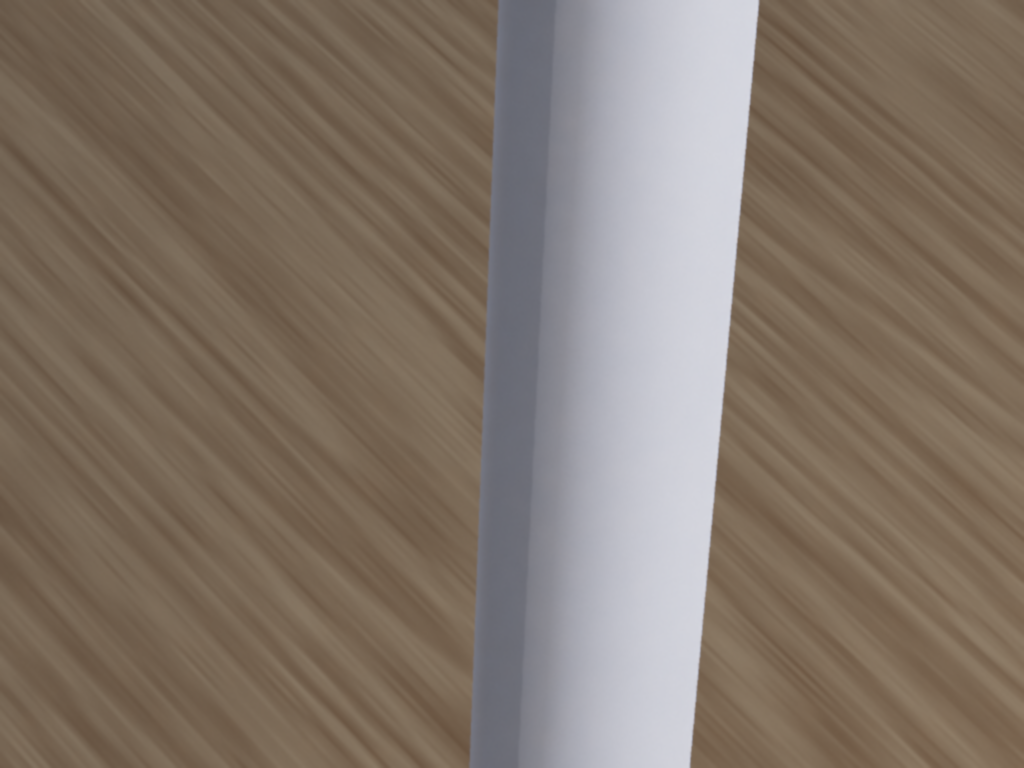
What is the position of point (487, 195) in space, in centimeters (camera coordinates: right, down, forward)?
(-0.8, -6.5, 148.9)

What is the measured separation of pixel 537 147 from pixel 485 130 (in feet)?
2.461

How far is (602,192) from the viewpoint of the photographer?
2.492ft

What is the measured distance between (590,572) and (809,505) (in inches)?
22.85

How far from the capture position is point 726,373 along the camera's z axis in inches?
56.57

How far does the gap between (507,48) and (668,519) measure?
0.111 meters

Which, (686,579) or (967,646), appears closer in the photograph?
(686,579)

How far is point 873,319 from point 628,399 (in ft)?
2.187

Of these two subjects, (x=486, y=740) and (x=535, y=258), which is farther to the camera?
(x=486, y=740)

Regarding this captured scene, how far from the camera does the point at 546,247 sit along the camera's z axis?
2.538 ft

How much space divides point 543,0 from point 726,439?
688mm

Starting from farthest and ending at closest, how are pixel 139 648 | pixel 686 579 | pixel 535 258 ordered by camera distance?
pixel 139 648, pixel 686 579, pixel 535 258

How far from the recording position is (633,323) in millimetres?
782

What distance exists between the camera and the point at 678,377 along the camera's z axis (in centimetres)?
79.6

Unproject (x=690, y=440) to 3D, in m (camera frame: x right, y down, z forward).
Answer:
(0.033, 0.011, 0.810)

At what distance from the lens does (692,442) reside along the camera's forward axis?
0.811 meters

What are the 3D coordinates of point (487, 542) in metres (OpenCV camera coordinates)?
(-0.005, 0.031, 0.842)

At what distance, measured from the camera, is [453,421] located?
1.422 meters

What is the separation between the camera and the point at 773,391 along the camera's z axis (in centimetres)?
143.2

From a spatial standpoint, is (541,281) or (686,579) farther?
(686,579)

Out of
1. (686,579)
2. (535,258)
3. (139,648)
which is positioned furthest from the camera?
(139,648)

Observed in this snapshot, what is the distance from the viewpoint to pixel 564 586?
2.722 feet
